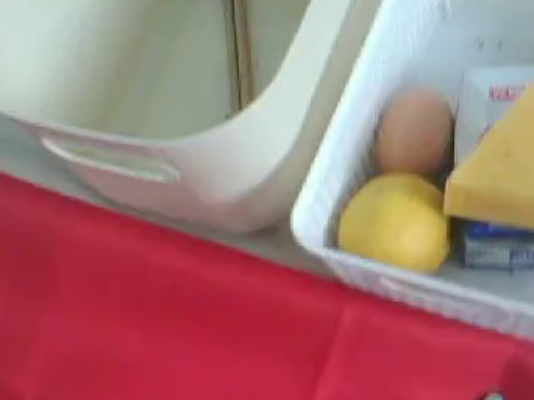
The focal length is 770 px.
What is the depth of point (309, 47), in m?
0.370
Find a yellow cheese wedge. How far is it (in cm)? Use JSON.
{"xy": [508, 183], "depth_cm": 35.1}
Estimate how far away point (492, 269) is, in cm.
41.8
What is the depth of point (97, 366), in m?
0.470
